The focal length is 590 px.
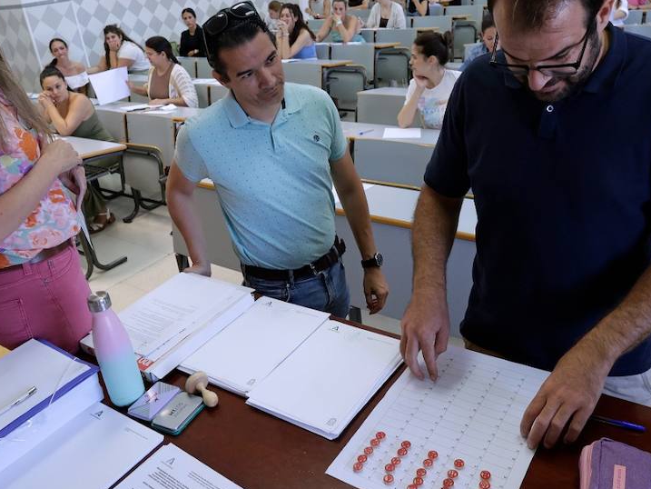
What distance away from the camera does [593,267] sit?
114 cm

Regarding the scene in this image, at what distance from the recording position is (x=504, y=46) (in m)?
1.02

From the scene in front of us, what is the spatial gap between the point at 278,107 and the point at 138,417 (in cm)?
87

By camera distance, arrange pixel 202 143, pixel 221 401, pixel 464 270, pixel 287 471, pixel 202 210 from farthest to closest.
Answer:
pixel 202 210, pixel 464 270, pixel 202 143, pixel 221 401, pixel 287 471

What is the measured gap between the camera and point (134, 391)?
120 centimetres

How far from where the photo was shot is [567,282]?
1170 mm

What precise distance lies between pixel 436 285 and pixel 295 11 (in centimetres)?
635

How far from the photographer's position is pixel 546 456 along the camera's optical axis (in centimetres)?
94

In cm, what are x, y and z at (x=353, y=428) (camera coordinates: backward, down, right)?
(-107, 33, 5)

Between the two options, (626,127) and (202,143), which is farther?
(202,143)

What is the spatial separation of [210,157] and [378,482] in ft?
3.27

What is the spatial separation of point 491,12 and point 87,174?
12.7 ft

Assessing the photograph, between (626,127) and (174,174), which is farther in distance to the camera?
(174,174)

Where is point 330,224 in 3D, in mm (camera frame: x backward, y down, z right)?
(-1774, -59, 18)

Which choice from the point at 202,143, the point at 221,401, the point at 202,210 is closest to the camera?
the point at 221,401

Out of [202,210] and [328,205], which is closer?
[328,205]

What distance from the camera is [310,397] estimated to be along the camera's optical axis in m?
1.13

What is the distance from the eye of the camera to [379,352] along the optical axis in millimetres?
1243

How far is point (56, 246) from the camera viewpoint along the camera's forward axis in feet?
5.00

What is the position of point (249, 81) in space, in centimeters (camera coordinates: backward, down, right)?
(-149, -41, -19)

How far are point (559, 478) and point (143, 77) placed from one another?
614 centimetres

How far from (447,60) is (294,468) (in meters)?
3.21

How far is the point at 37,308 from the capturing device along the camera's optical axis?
58.5 inches
